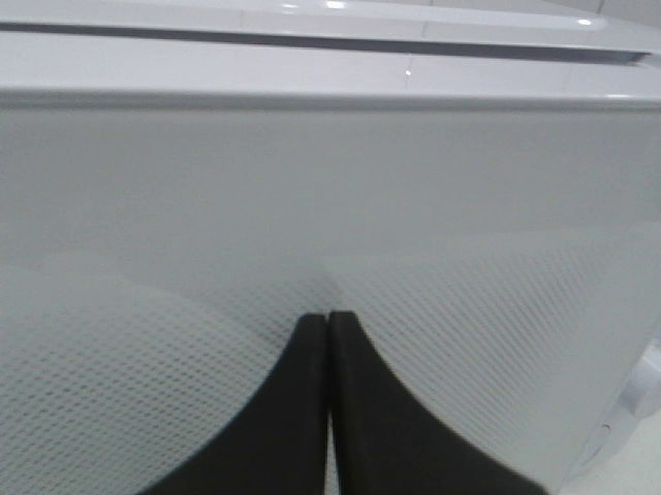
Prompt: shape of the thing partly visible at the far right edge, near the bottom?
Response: rounded, roughly cylindrical

Prompt: For the log: distance between the spot at pixel 66,316 and the spot near 310,185? Reply in plain English.
Response: As the crow flies, the spot at pixel 66,316 to the spot near 310,185 is 55 millimeters.

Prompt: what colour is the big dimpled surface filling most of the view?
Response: white or pale grey

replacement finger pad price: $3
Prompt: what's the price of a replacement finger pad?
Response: A replacement finger pad costs $3.

Prompt: Quick one: depth of the spot near 310,185? Reply in plain English.
Response: From the lens, the spot near 310,185 is about 106 millimeters away.

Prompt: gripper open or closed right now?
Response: The gripper looks closed, with its two dark fingers meeting in the middle.

